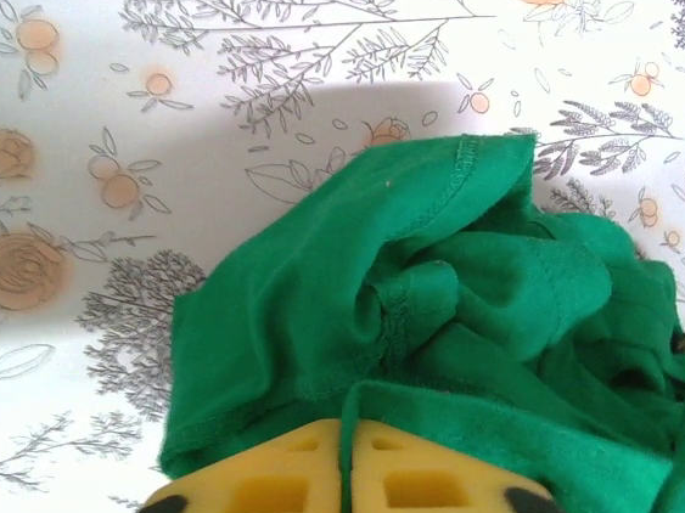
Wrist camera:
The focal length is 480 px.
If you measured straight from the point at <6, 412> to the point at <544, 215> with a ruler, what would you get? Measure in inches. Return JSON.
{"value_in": 7.5}
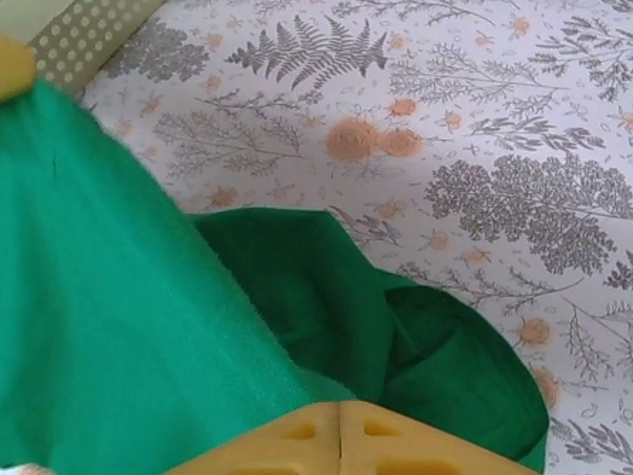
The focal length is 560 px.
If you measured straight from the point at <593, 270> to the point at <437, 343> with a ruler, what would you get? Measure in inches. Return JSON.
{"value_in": 5.0}
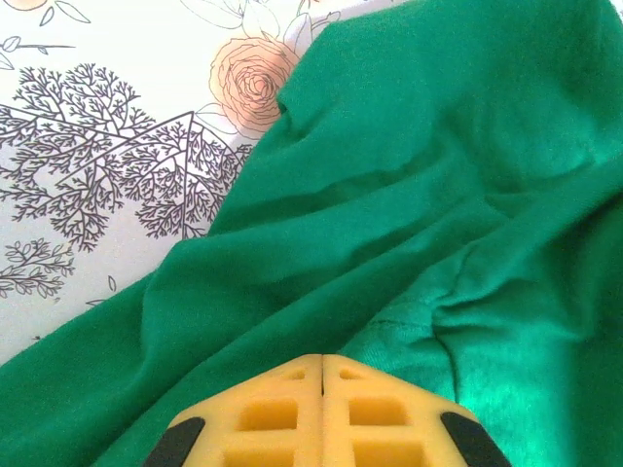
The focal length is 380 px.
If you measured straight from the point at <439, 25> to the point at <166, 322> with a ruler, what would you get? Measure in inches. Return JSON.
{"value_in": 5.6}
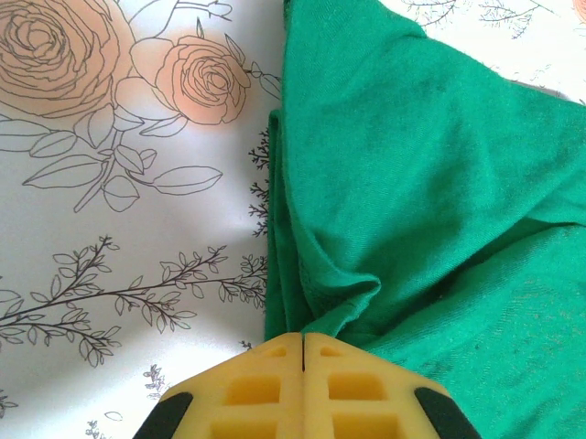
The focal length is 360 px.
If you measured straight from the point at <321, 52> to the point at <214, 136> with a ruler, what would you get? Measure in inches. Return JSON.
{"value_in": 1.9}
